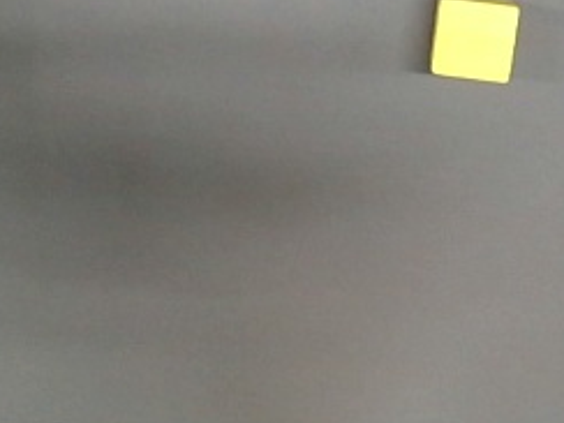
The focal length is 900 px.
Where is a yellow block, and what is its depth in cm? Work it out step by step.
Location: (475, 28)
Endpoints: (436, 33), (514, 42)
Size in the image = √((514 - 436)² + (42 - 33)²) = 79 px
True size ≈ 4.9 cm
Distance from the camera = focal length × true size / size in the image = 900 × 4.9 / 79 = 55.8 cm
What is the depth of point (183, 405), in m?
0.674
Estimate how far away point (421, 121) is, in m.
0.619
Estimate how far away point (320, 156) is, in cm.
62.7
